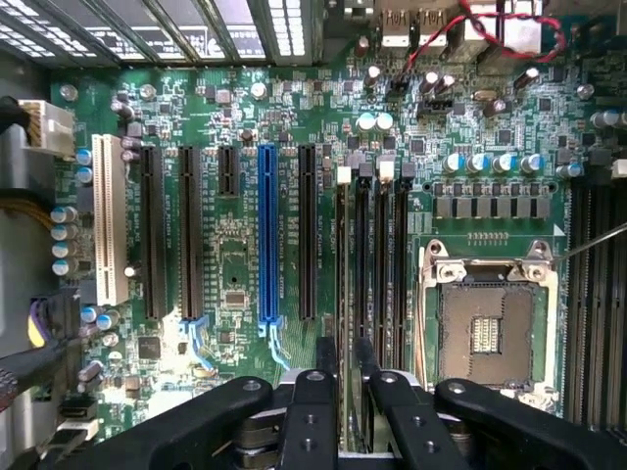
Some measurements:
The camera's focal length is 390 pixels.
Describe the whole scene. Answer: A green circuit board with many slots, chips and capacitors sits inside a metal computer case. A black gripper reaches in from the bottom of the view. A twisted red and black wire runs near the top.
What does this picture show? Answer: It shows the inside of a computer with its motherboard exposed and a black gripper reaching over it.
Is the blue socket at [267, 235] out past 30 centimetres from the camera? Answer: No.
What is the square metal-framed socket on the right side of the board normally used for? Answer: It holds a computer's processor and connects it to the board.
